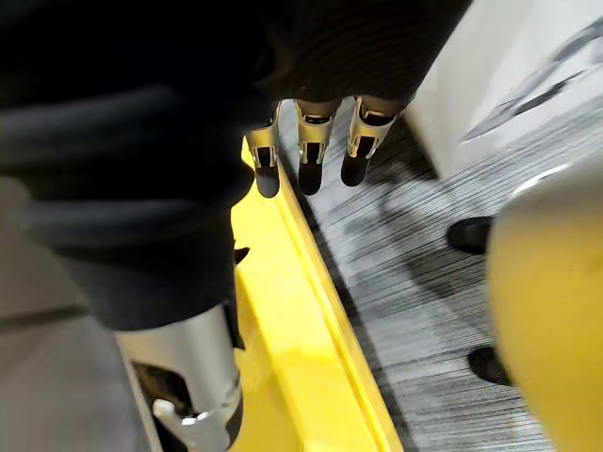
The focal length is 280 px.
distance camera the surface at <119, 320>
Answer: 61 millimeters
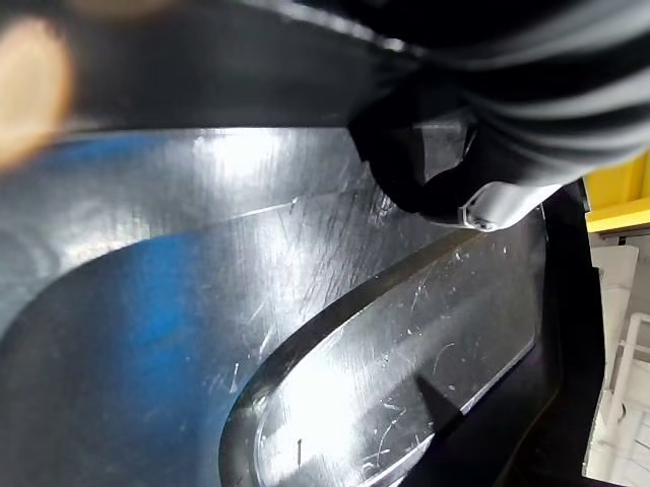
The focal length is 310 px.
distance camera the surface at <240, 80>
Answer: 70 millimeters
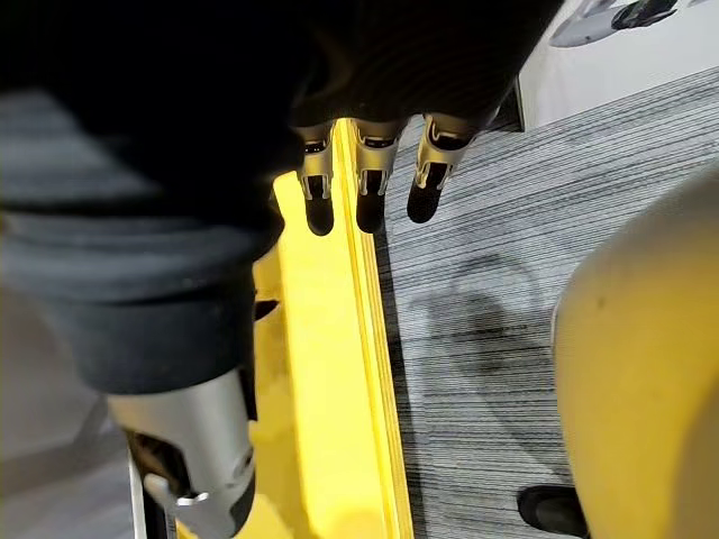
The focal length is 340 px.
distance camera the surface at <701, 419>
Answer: 110 millimeters
